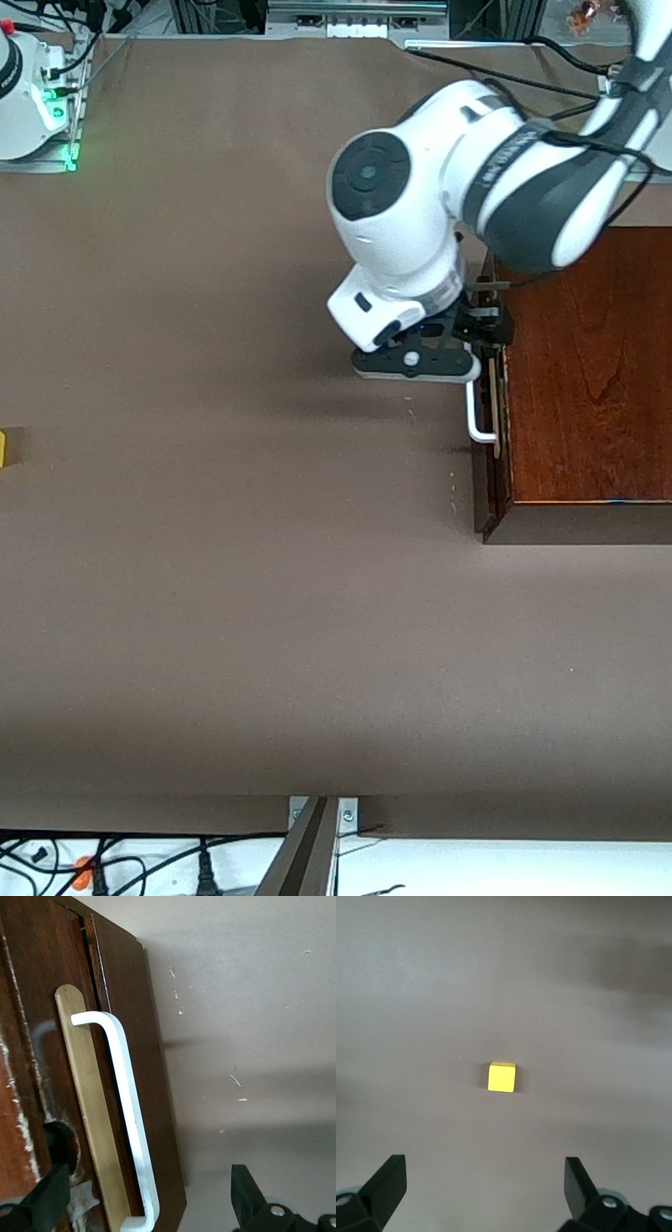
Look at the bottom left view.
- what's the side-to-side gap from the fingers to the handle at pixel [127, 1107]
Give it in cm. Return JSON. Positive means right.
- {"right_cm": -1.6}
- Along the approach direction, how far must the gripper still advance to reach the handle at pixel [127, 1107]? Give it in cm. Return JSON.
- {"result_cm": 2.0}
